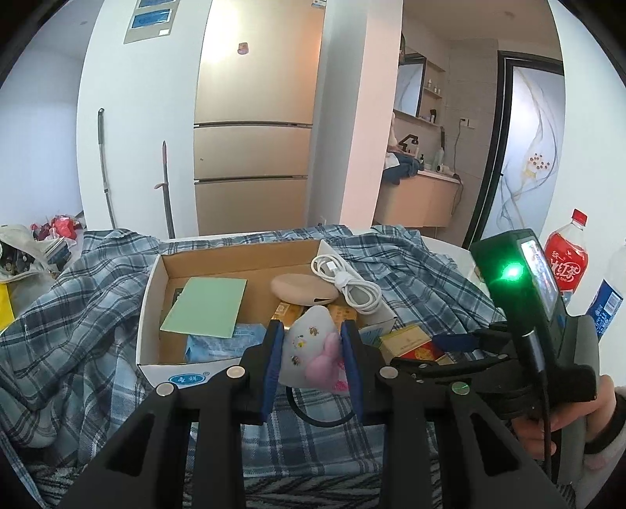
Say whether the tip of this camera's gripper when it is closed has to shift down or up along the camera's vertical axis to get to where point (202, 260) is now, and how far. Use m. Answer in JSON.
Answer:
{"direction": "up", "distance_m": 0.040}

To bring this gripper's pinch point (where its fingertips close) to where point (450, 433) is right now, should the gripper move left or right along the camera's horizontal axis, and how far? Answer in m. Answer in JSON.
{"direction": "right", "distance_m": 0.041}

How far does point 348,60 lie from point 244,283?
1.435 metres

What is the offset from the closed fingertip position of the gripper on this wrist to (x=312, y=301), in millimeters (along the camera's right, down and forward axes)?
(0, 4, 117)

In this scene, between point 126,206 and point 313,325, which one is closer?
point 313,325

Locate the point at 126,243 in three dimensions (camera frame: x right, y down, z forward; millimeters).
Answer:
(-321, -36, 322)

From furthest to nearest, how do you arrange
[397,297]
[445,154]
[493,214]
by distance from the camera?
1. [445,154]
2. [493,214]
3. [397,297]

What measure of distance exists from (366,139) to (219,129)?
76.6cm

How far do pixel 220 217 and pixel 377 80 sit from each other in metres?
1.096

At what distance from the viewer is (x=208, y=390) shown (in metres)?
0.066

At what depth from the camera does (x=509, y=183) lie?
1335 millimetres

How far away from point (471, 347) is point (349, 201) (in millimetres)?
1230

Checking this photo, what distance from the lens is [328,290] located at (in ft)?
0.879

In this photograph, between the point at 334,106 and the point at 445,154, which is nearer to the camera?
the point at 334,106

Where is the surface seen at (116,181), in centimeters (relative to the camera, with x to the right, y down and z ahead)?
(-126.2, -53.2, 109.4)

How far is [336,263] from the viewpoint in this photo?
310 mm

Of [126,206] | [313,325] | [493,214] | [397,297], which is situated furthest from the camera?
[493,214]

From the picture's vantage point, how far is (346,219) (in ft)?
4.557

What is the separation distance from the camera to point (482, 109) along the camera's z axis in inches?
51.46

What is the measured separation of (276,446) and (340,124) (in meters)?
1.443

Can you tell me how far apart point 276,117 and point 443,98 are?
174.0cm

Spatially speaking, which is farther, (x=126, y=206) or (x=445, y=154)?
(x=445, y=154)

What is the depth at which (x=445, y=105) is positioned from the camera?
161.0 centimetres

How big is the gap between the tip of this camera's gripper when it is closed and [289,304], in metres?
0.134

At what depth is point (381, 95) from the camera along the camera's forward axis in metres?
1.038

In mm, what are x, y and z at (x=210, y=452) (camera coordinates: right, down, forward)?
(-25, 47, 42)

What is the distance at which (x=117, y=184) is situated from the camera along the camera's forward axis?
1.107 metres
